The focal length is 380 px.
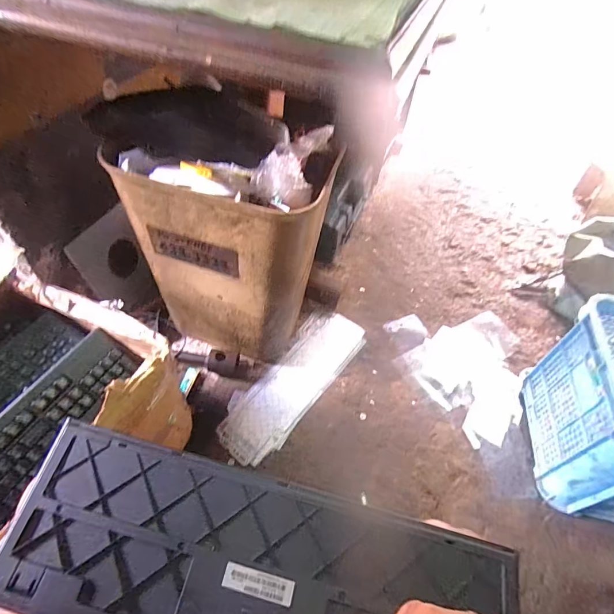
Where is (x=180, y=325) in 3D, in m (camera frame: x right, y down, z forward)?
(-0.313, 0.044, 0.941)

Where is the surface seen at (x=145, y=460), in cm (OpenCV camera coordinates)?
(-15.7, 14.9, 36.9)

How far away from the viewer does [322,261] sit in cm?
117.3

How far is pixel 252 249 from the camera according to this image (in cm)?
64.2

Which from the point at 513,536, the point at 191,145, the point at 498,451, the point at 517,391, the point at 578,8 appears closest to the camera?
the point at 191,145

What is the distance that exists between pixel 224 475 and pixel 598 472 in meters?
0.714

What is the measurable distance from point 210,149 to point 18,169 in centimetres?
34.3

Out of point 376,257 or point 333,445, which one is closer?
point 333,445

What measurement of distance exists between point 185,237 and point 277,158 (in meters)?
0.216

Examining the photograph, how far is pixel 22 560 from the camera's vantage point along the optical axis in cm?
32.0

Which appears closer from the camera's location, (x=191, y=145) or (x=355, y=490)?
(x=191, y=145)

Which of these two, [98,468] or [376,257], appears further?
[376,257]

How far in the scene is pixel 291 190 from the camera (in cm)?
59.8

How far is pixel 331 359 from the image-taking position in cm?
100.8

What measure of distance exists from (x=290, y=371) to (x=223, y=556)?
63.9 centimetres

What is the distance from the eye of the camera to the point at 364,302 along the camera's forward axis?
1.129m

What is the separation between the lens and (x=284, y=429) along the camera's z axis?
2.892 feet

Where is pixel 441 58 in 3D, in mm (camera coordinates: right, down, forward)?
(723, -1334, 2084)

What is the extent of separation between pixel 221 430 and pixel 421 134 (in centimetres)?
155.9

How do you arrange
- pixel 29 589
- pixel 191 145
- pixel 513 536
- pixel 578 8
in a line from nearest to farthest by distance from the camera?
1. pixel 29 589
2. pixel 191 145
3. pixel 513 536
4. pixel 578 8

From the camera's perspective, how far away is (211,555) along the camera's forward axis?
336 millimetres

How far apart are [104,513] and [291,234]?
1.444 ft

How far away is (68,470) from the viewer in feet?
1.173
